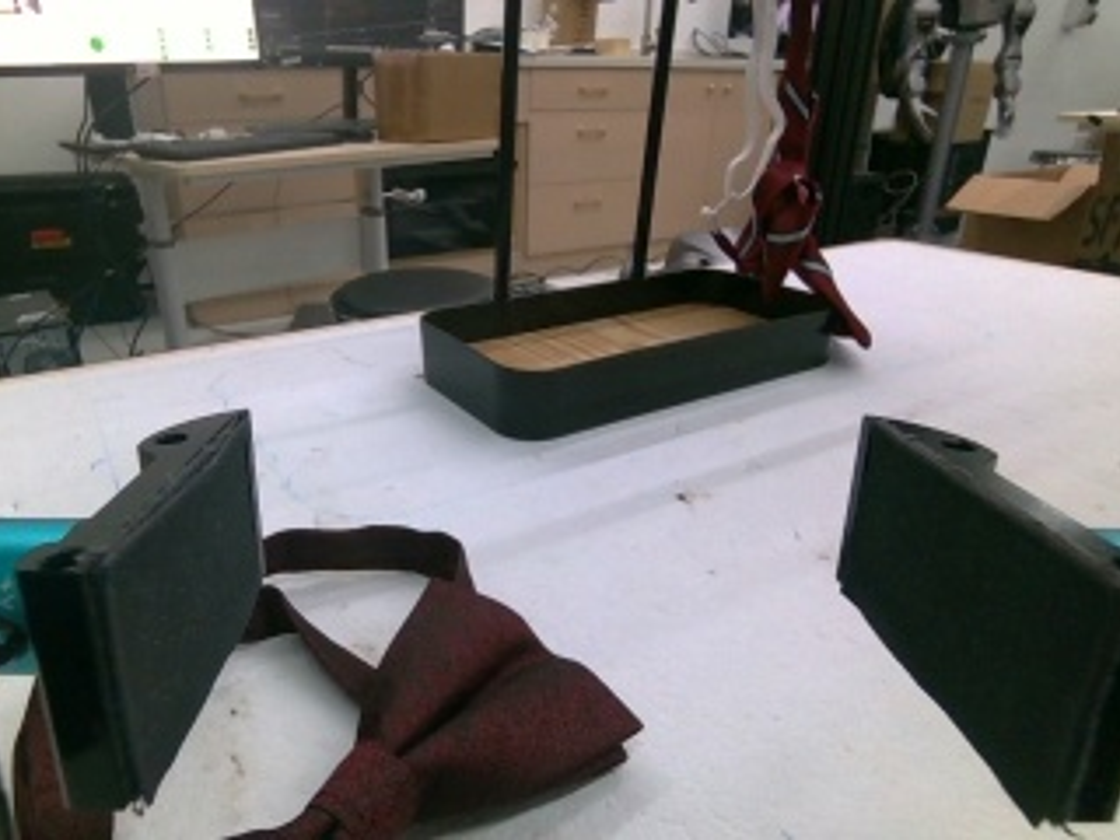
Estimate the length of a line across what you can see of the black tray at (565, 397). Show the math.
Physical span ~ 19.1 cm
Edges: (433, 384), (823, 319)
Span in the image = sqrt((823 - 433)**2 + (384 - 319)**2) = 395 px
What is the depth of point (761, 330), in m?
0.348
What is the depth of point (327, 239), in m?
2.006
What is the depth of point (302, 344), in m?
0.417
